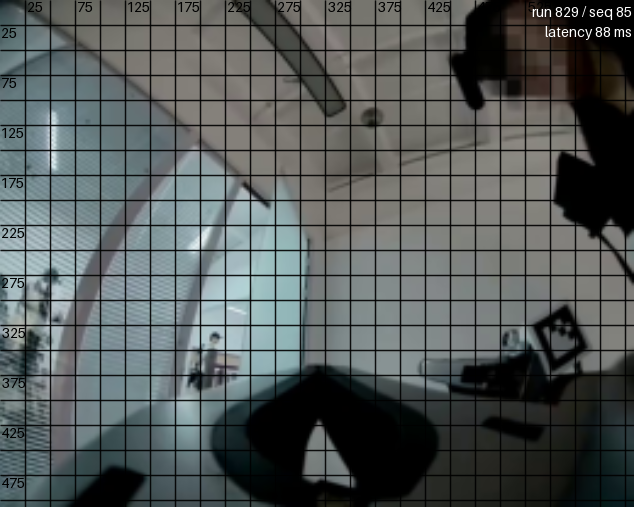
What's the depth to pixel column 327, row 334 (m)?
1.53
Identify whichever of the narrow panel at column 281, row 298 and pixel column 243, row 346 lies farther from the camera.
narrow panel at column 281, row 298
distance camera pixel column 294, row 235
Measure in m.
1.39
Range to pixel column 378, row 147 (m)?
2.14
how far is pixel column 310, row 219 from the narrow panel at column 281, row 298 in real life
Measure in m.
1.19
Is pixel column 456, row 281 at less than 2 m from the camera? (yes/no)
yes
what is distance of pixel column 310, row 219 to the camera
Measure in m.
2.03
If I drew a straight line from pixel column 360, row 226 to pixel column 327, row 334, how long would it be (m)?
1.20
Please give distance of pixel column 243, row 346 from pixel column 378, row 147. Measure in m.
2.49
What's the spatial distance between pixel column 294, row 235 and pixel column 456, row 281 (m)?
1.29
